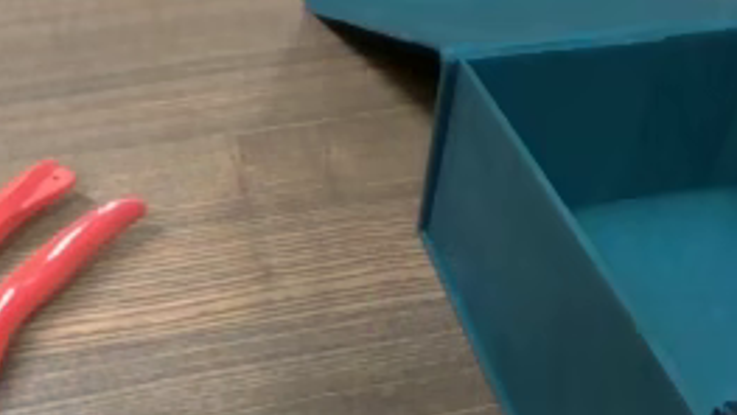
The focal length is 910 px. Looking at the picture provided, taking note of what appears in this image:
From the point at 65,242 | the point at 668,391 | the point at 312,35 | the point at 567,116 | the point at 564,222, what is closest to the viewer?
the point at 668,391

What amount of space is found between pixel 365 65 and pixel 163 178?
120 millimetres

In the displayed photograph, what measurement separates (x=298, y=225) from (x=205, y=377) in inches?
3.02

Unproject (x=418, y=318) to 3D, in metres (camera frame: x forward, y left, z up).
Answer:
(0.322, -0.016, -0.037)

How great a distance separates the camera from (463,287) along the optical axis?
0.322m

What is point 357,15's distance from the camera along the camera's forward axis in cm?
44.2

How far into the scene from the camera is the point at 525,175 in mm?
266

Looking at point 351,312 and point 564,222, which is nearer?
point 564,222

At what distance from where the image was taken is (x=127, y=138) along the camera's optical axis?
37.8 centimetres

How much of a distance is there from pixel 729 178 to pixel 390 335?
0.524ft

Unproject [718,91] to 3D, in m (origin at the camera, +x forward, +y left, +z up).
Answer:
(0.345, -0.128, 0.044)

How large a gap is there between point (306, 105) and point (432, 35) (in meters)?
0.088

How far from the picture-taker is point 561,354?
0.846 ft

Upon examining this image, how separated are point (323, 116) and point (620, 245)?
0.441 ft

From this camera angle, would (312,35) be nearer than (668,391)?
No

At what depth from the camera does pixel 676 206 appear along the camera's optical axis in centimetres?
37.2

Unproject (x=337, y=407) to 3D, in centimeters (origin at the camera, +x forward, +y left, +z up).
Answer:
(29.2, 1.1, -6.2)

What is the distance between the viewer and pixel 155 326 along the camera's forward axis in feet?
1.009

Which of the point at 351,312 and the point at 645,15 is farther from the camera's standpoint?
the point at 645,15

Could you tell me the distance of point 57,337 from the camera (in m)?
0.299

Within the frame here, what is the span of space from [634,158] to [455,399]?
121mm

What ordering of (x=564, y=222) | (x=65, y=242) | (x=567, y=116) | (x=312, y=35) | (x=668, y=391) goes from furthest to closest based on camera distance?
1. (x=312, y=35)
2. (x=567, y=116)
3. (x=65, y=242)
4. (x=564, y=222)
5. (x=668, y=391)

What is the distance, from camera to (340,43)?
0.445 meters
